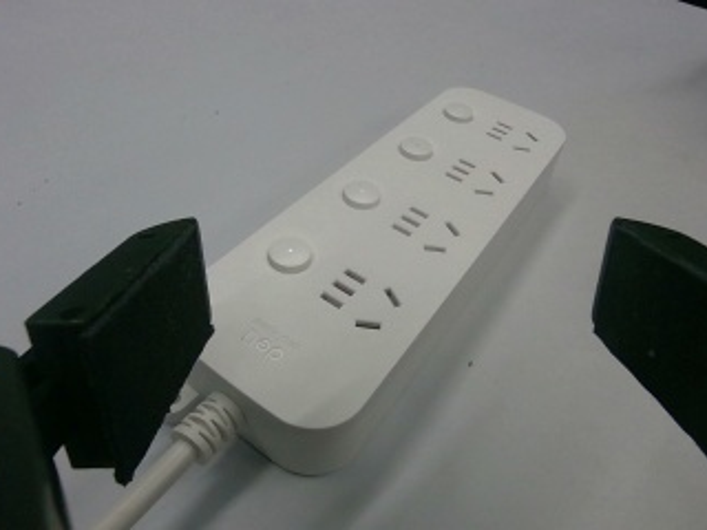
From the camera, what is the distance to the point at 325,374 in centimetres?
13.4

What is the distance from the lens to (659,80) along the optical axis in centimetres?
36.1

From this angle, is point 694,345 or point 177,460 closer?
point 694,345

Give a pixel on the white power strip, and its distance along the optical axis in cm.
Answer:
[387,266], 16.3 cm

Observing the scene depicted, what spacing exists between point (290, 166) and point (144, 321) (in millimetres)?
181

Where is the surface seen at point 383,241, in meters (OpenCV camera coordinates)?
(0.011, -0.008, 0.172)

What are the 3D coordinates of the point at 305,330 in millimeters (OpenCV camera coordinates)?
(-14, 19, 143)

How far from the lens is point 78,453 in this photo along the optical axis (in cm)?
7.1

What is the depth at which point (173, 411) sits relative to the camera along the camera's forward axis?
14.6 cm

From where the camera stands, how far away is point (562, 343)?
0.18 m

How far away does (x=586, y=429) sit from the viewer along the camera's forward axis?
0.16m

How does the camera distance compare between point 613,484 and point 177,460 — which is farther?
point 613,484

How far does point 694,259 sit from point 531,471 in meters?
0.10

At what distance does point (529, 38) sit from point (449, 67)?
0.344 feet

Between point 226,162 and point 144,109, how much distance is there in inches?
2.81

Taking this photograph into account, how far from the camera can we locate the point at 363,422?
13.7cm

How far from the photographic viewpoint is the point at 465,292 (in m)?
0.18

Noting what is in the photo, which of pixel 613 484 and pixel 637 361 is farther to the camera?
pixel 613 484
